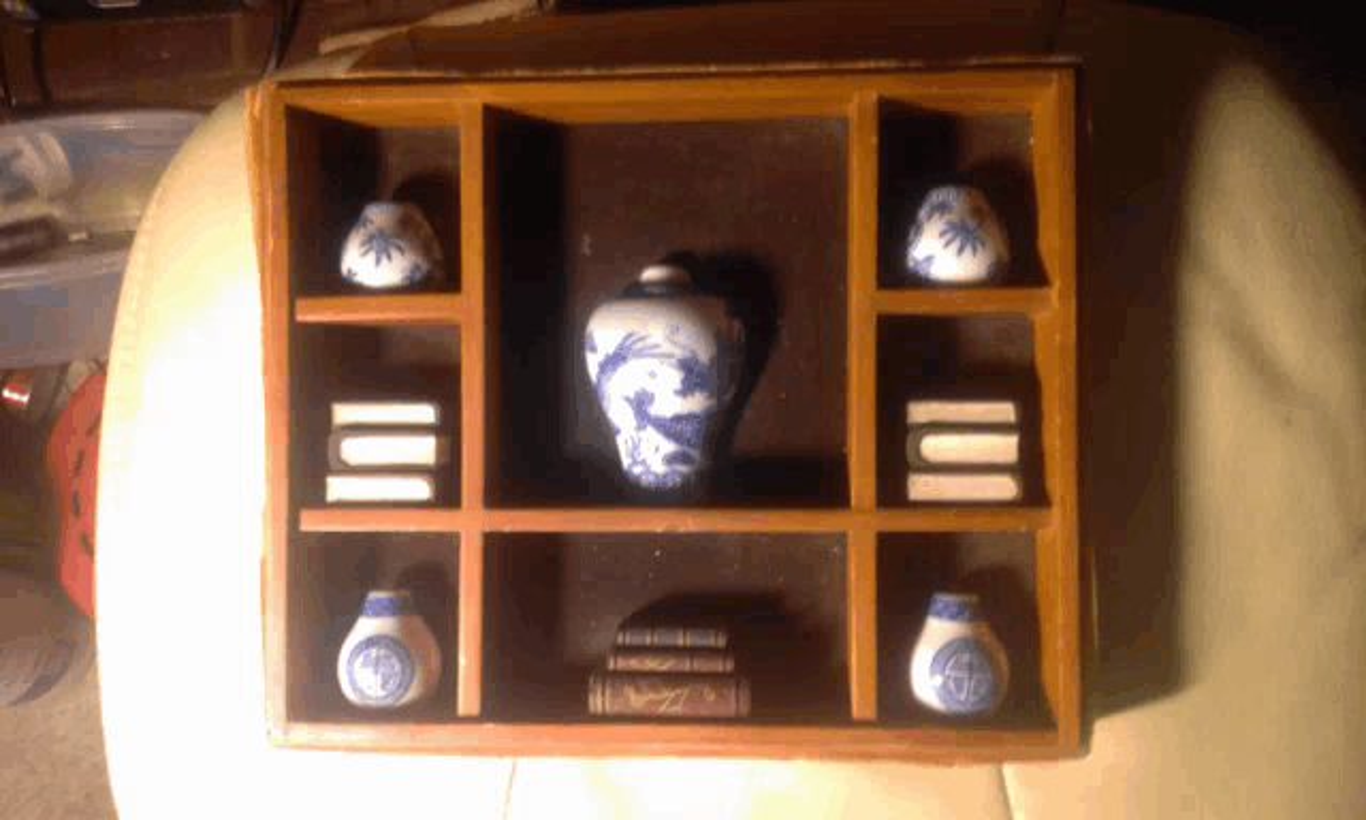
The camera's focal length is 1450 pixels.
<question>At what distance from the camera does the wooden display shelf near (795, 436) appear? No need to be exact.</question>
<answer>Maybe 19 inches.</answer>
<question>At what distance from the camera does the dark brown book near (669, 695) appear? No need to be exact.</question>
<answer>Maybe 17 inches.</answer>
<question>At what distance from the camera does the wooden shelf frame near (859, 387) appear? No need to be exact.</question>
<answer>Maybe 17 inches.</answer>
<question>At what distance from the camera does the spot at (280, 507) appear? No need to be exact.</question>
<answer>Maybe 18 inches.</answer>
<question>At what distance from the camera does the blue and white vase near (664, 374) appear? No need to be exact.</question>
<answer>Maybe 18 inches.</answer>
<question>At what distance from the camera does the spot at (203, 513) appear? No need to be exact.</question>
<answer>Maybe 20 inches.</answer>
